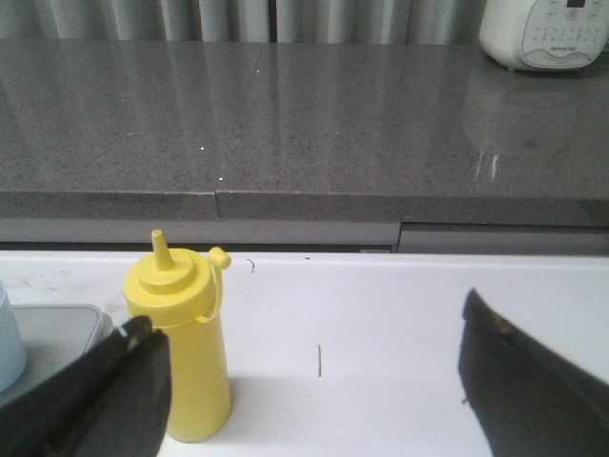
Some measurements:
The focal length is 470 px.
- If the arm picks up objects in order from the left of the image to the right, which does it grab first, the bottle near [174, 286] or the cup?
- The cup.
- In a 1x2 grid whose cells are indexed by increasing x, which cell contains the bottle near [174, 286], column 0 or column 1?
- Column 0.
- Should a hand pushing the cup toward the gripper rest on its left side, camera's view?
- Yes.
